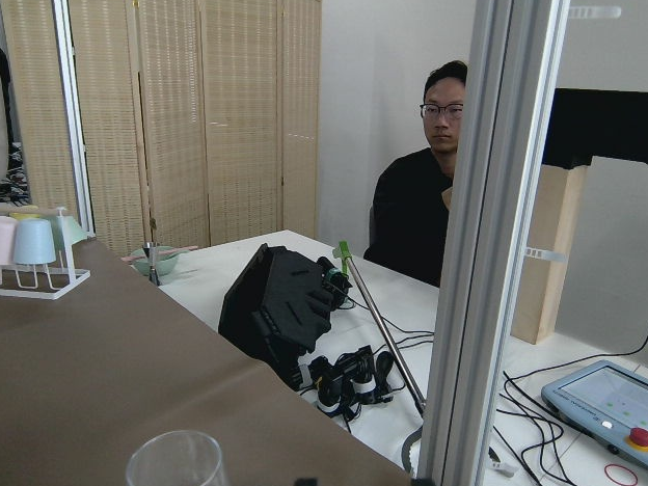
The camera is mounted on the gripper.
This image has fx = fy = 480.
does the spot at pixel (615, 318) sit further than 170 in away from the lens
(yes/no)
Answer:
No.
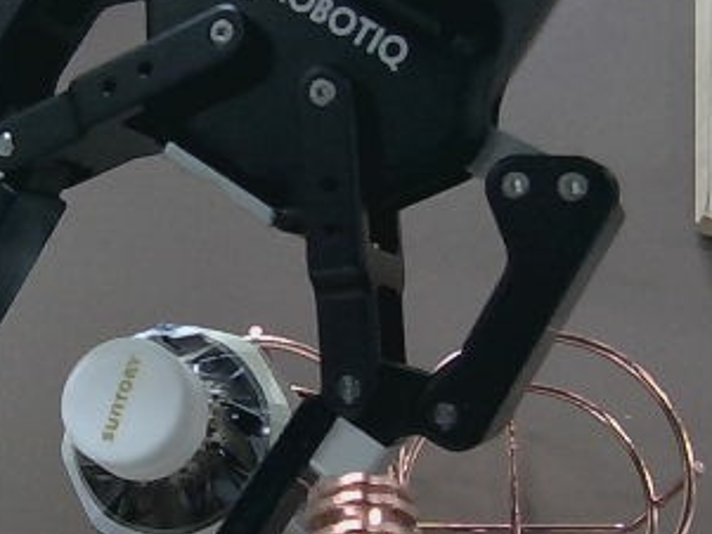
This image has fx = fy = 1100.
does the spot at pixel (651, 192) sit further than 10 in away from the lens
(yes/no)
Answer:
Yes.
